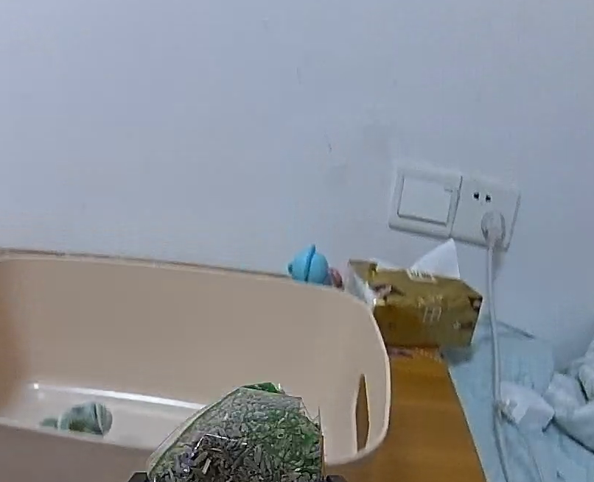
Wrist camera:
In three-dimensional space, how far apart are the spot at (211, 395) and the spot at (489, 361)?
Approximately 37.6 centimeters.
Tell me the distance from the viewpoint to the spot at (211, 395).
That's 41.7 centimeters.
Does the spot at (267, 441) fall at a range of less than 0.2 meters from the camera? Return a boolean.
True
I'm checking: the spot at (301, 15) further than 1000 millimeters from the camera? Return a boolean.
False
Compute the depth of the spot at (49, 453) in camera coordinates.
I'd say 20.5 centimeters.
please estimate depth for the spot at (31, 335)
The depth is 41.1 centimeters.
